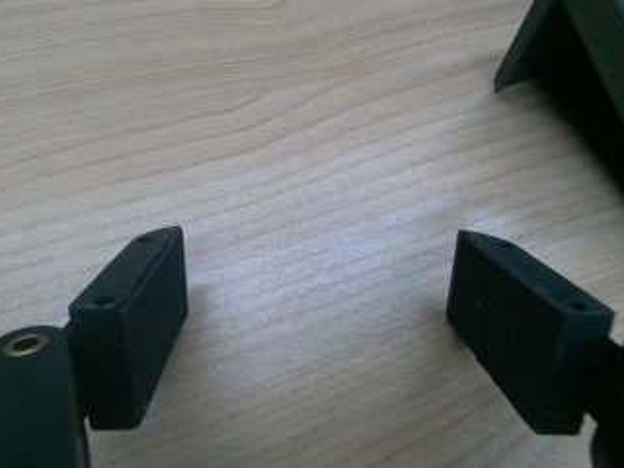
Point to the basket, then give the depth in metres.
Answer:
[615,88], 0.119 metres

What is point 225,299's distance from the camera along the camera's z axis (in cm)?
10.9

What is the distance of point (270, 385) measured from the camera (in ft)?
0.330

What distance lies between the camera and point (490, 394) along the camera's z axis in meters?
0.104

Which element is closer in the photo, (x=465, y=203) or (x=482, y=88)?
(x=465, y=203)

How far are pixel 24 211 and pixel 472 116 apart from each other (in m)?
0.144

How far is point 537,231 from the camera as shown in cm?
12.8

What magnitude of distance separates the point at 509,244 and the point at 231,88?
10.3 cm

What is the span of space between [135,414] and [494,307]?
0.214 feet

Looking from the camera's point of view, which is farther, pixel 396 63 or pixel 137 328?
pixel 396 63

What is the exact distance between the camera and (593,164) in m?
0.141

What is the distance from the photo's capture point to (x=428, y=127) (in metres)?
0.143

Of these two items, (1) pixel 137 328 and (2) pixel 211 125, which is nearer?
(1) pixel 137 328

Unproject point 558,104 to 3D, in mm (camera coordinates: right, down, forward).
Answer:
(85, -45, 153)

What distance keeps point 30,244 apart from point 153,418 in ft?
0.194

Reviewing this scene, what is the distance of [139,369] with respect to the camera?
0.223 ft

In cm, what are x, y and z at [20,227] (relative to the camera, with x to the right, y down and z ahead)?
(-8.2, -0.2, 11.2)

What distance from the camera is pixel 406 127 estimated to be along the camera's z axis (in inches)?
5.60
